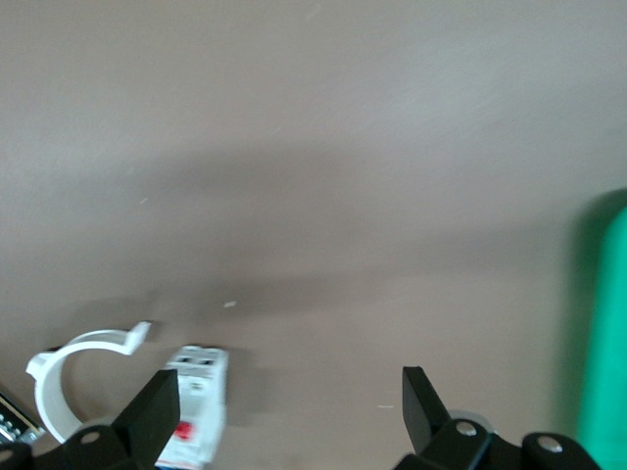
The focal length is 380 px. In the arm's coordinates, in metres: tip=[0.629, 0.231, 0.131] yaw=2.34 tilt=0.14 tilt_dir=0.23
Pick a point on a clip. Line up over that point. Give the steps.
Clip: pixel (50, 394)
Where the gripper would land: (312, 272)
Gap right in the image: about -0.223 m
Gap up in the image: about -0.105 m
Image right, in the arm's axes = (cos(yaw), sin(yaw)) = (cos(2.34), sin(2.34)) = (-0.696, 0.718)
Image up, in the arm's axes = (-sin(yaw), cos(yaw)) = (-0.718, -0.696)
Move = gap right * image right + gap up * image up = -0.223 * (-0.696, 0.718) + (-0.105) * (-0.718, -0.696) = (0.231, -0.087) m
New position = tip + move = (0.629, 0.231) + (0.231, -0.087) = (0.860, 0.144) m
Distance to move = sqrt(0.231^2 + (-0.087)^2) = 0.247 m
Lined up already (within 0.02 m)? 0.247 >= 0.02, so no
